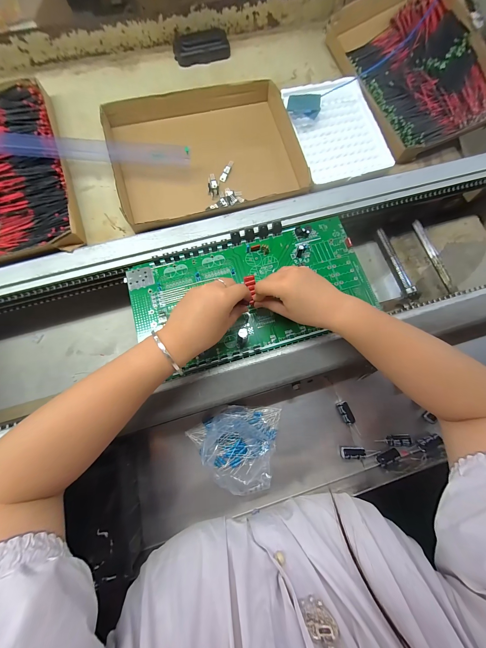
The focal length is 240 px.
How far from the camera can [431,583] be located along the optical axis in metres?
0.181

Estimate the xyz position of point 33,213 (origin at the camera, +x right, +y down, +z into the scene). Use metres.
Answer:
(-0.337, -0.178, 0.386)

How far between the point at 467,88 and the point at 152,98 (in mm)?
572

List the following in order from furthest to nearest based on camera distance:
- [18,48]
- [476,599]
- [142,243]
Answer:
[18,48] → [142,243] → [476,599]

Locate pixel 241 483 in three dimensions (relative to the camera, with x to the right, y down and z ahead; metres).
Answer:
(-0.003, 0.226, 0.340)

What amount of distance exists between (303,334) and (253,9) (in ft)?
2.064

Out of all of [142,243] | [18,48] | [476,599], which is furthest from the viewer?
[18,48]

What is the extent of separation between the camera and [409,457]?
348 millimetres

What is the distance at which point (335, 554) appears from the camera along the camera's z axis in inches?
8.02

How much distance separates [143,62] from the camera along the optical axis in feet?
1.516

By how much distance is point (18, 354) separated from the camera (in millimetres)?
445

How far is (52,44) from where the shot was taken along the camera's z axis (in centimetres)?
43.3

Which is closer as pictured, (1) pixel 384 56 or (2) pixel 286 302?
(2) pixel 286 302

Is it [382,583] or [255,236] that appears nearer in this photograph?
[382,583]

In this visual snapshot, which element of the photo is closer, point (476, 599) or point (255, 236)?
point (476, 599)

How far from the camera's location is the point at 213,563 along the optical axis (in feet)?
0.680

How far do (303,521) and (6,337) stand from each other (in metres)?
0.576

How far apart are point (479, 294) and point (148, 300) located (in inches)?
19.87

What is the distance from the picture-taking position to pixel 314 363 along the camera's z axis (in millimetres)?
332

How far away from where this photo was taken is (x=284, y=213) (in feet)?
1.295

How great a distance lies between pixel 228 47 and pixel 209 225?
0.383 metres

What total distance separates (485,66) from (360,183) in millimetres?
334

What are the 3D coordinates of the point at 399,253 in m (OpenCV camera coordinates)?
(0.337, -0.152, 0.516)
